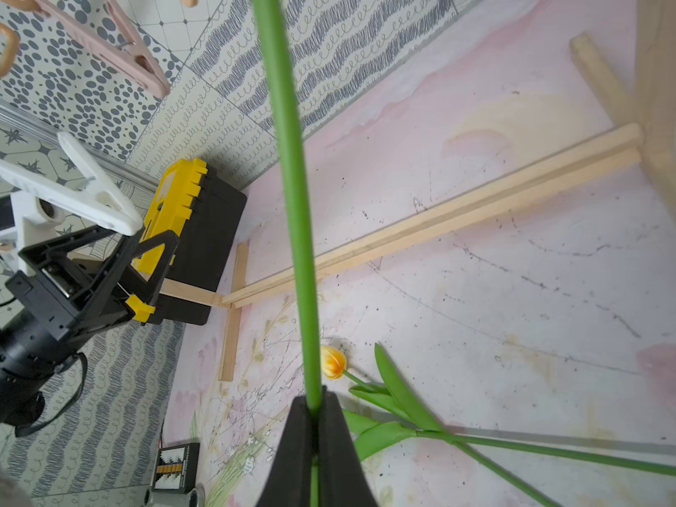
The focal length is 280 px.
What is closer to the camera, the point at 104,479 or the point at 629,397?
the point at 629,397

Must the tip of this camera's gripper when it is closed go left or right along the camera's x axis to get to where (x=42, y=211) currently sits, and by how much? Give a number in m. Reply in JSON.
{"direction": "left", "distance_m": 0.260}

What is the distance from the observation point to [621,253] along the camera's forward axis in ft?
0.805

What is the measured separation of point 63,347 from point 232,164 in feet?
1.978

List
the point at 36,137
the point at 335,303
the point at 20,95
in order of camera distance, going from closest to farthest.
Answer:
1. the point at 335,303
2. the point at 20,95
3. the point at 36,137

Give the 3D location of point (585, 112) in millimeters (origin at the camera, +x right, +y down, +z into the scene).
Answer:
(236, -127, 295)

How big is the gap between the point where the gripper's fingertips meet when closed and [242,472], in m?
0.440

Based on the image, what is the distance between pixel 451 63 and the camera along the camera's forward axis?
0.429 metres

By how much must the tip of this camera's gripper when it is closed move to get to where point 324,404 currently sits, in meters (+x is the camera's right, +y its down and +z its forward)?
(0.005, -0.007, -0.010)

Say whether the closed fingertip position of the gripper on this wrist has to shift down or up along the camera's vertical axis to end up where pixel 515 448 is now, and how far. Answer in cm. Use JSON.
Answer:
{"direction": "down", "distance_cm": 9.5}

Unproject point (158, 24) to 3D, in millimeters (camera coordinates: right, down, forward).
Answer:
(-314, -374, 459)

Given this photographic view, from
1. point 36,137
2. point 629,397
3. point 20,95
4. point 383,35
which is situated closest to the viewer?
point 629,397

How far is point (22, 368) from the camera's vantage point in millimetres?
211

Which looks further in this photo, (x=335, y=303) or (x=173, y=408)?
(x=173, y=408)

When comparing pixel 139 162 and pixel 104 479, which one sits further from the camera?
pixel 139 162

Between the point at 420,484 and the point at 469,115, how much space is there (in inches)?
15.39

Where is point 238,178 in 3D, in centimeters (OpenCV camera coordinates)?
(-28.8, -20.2, 78.9)

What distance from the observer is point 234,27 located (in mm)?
470

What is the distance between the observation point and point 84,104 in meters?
0.578

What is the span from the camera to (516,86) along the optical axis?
1.151 ft

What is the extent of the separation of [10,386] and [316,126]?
0.619m

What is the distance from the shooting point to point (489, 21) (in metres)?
0.409

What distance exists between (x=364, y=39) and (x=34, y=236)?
0.536 metres

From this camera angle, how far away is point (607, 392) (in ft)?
0.739

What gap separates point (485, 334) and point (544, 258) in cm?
8.3

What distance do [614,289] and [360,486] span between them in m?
0.274

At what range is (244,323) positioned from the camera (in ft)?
1.803
